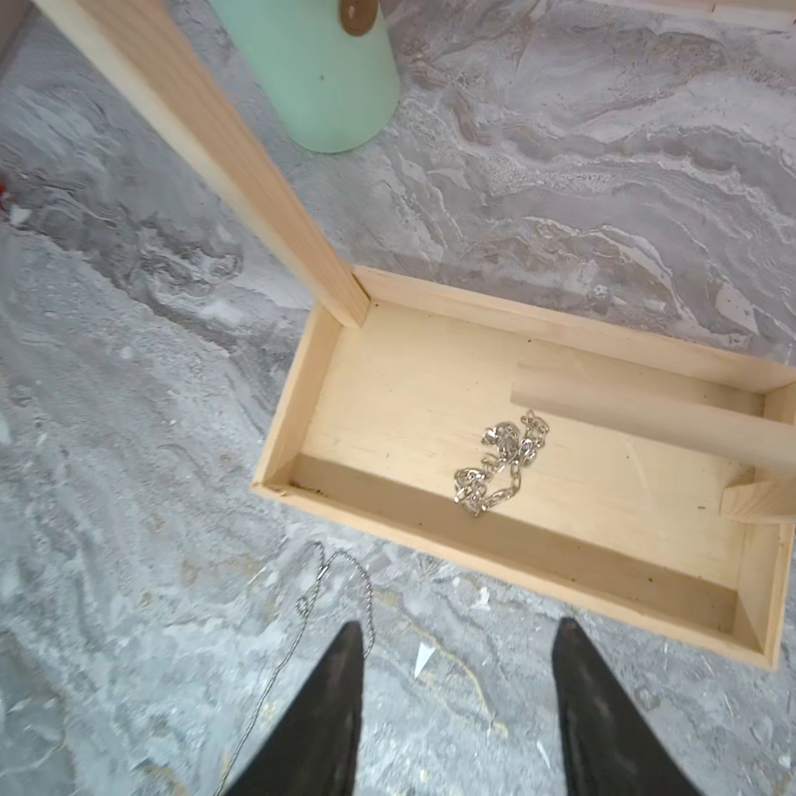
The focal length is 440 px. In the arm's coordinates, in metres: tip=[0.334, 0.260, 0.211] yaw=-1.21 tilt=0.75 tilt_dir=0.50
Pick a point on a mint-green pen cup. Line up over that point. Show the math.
Mint-green pen cup: at (326, 73)
Where the gripper would land: (502, 574)
Offset right in the image ≈ -0.114 m
Offset up in the image ≈ 0.306 m
Image right, in the arm's axes = (cos(yaw), sin(yaw)) = (cos(-1.21), sin(-1.21)) = (0.353, -0.936)
Image up, in the arm's axes = (-sin(yaw), cos(yaw)) = (0.936, 0.353)
Move = offset right × image right + offset up × image up = -0.114 × (0.353, -0.936) + 0.306 × (0.936, 0.353) = (0.246, 0.215) m
Goal = tip + move = (0.334, 0.260) + (0.246, 0.215) = (0.580, 0.475) m
Length of the move = √(0.246² + 0.215²) = 0.327 m
Lined up before moving (within 0.02 m)? 0.327 ≥ 0.02, so no
